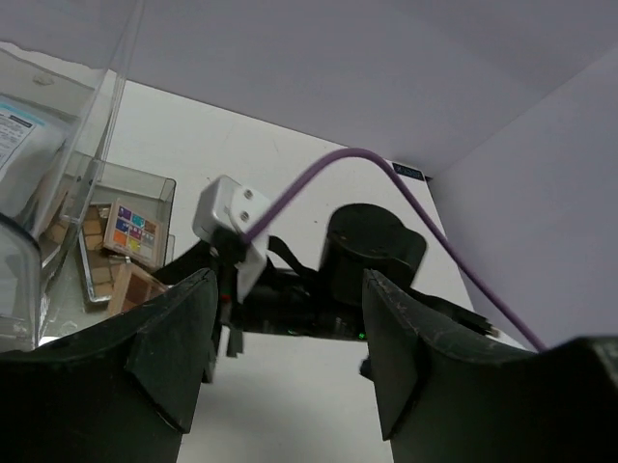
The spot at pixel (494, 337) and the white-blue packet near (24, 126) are 41 centimeters apart.
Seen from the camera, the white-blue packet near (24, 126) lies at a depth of 31 centimeters.
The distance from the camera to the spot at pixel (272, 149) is 73 centimeters.
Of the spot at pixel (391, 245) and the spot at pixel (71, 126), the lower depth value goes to the spot at pixel (391, 245).
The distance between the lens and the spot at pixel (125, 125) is 58 centimeters.
